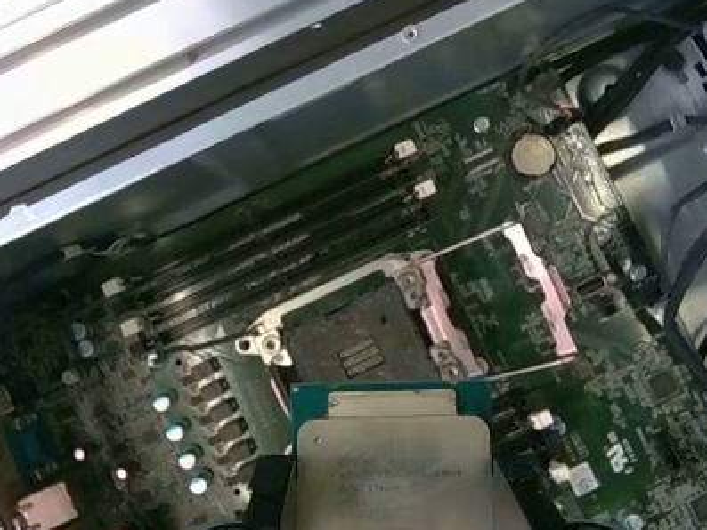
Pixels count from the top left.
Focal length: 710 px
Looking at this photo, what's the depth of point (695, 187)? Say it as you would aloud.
Thirty-five centimetres
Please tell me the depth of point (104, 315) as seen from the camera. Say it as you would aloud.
Thirty-four centimetres
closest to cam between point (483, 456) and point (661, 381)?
Point (483, 456)
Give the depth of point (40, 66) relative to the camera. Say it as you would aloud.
Thirty-five centimetres
